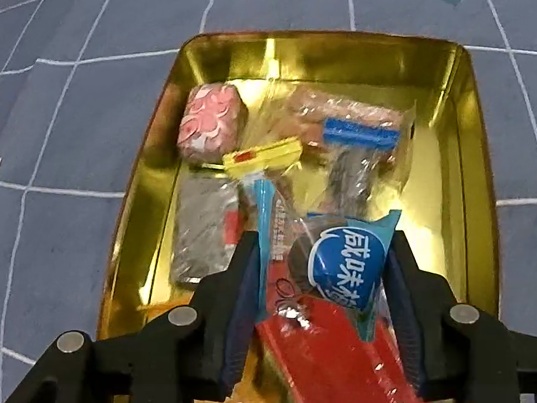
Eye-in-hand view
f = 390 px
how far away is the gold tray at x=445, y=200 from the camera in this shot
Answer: I'd say 216 millimetres.
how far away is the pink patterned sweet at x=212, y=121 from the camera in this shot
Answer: I'd say 219 millimetres.
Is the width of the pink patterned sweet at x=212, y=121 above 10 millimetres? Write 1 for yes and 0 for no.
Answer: 1
